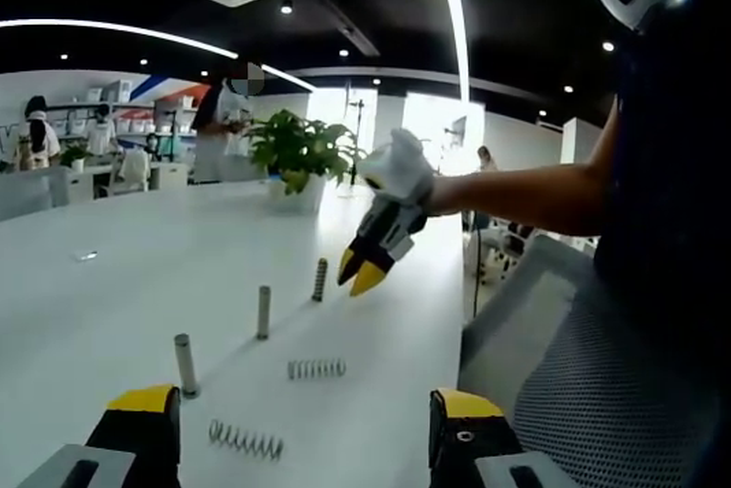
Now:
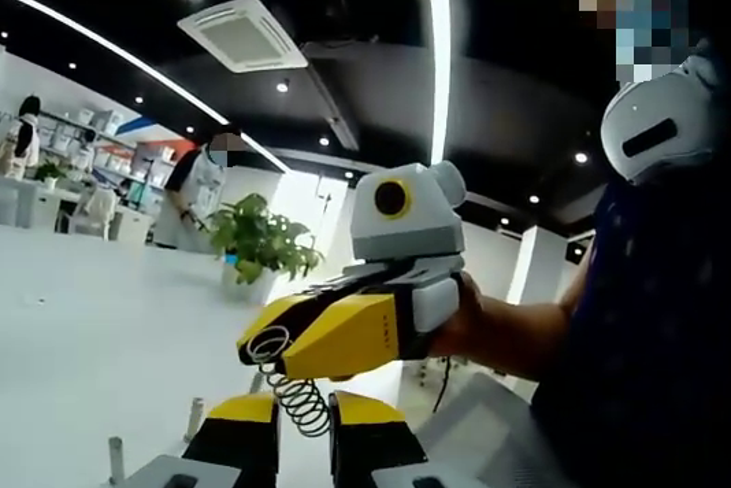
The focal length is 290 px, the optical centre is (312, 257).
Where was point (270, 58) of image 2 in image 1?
out of view
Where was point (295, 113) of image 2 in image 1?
[306, 31]
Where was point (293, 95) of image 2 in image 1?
[299, 14]
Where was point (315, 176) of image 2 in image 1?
[342, 88]
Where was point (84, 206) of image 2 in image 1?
[117, 173]
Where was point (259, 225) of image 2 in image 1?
[297, 133]
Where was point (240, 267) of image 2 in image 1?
[286, 178]
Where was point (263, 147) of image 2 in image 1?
[283, 72]
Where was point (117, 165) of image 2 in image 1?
[140, 127]
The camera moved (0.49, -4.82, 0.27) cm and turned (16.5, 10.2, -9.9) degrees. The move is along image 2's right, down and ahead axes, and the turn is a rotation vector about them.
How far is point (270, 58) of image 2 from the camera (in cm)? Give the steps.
In image 1: out of view, so can't triangulate
Depth ≈ 224.1 cm
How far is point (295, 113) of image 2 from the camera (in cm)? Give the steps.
In image 1: (306, 31)
Lens distortion: too large to triangulate
Depth ≈ 446.2 cm
